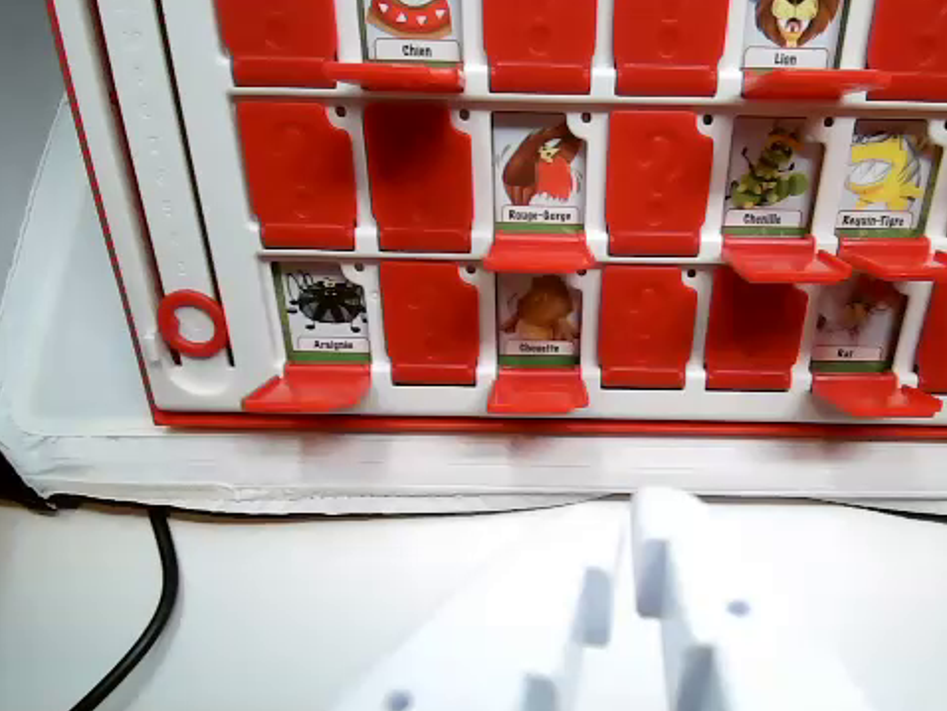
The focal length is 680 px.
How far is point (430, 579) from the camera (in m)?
0.220
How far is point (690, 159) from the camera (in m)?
0.182
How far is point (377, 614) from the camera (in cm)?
21.5
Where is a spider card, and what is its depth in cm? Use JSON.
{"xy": [319, 300], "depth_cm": 20.1}
